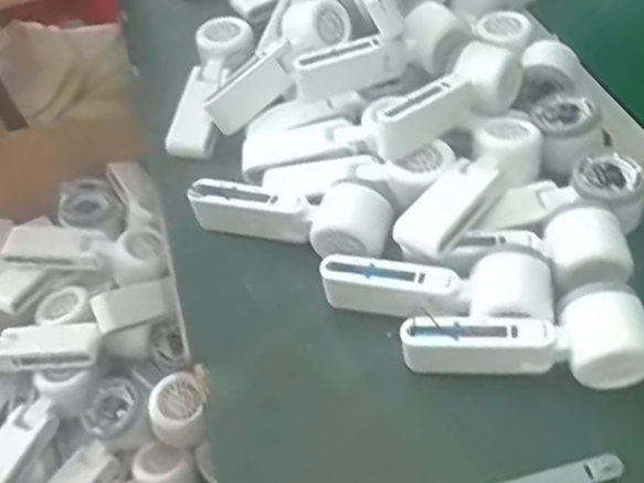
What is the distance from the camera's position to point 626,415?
48.8 centimetres

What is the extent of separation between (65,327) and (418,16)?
45.5 cm

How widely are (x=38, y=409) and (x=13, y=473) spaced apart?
0.186 feet

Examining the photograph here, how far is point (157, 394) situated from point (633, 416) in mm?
423

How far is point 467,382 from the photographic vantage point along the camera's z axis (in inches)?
19.99

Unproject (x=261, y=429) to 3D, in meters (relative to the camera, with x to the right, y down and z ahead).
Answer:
(-0.043, 0.134, 0.542)

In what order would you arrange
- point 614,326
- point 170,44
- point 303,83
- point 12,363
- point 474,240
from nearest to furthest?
point 614,326, point 474,240, point 303,83, point 12,363, point 170,44

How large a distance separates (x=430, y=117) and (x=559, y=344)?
0.683ft

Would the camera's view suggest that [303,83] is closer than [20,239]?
Yes

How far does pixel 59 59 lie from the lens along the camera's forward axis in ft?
3.432

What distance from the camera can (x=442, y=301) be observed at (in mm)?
517

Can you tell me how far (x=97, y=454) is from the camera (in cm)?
72.4

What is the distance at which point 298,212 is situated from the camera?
1.888 ft

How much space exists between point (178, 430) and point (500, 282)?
353 millimetres

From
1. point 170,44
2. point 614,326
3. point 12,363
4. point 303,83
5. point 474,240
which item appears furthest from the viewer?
point 170,44

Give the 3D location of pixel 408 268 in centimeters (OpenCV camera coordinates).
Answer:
(6.4, 1.9, 53.3)

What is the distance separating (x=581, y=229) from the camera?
21.08 inches

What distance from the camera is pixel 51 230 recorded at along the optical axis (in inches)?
31.08

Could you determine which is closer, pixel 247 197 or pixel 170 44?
pixel 247 197

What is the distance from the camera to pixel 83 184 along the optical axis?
2.879 ft

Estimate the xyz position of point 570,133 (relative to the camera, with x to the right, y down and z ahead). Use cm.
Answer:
(21.1, -9.1, 59.5)

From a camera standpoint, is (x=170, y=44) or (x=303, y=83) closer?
(x=303, y=83)

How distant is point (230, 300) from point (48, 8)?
75.3 cm
